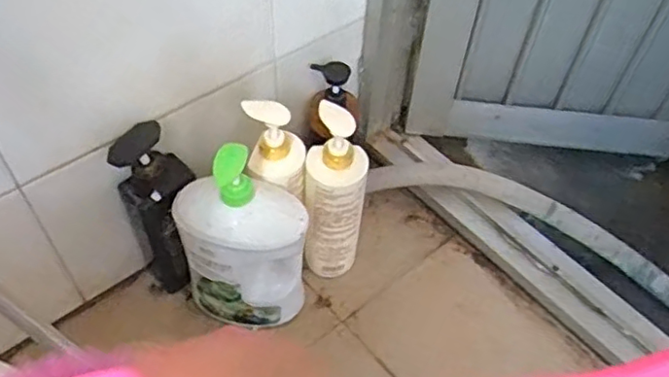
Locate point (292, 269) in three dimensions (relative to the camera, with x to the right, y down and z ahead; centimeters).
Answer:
(-5.3, 10.1, 76.5)

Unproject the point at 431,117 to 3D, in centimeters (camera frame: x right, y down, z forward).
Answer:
(15.8, -11.7, 100.2)

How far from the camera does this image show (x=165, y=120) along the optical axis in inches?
28.12

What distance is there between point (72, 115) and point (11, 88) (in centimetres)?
7.0

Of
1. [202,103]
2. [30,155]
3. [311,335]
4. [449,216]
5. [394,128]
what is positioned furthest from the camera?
[394,128]

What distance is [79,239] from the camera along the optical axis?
73.3 cm

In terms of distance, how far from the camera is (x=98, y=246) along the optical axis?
0.761 meters

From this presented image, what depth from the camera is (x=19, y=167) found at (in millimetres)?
620

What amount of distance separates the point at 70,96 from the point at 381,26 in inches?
16.83

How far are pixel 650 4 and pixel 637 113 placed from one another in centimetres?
19.4

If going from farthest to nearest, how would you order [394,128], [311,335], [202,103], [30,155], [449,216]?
1. [394,128]
2. [449,216]
3. [311,335]
4. [202,103]
5. [30,155]

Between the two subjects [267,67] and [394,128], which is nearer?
[267,67]

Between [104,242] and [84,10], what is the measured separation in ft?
1.022

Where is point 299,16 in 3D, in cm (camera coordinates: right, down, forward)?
(-4.4, -21.3, 75.5)

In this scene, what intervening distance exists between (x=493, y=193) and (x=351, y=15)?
0.341 m

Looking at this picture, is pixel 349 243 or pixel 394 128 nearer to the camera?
pixel 349 243

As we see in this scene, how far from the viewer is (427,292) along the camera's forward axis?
2.876 feet

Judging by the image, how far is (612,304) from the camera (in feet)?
2.683

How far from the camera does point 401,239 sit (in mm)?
945

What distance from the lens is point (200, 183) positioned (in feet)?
2.287

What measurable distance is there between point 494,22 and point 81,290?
665mm

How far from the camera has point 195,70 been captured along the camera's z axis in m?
0.701

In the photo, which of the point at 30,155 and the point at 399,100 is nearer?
the point at 30,155
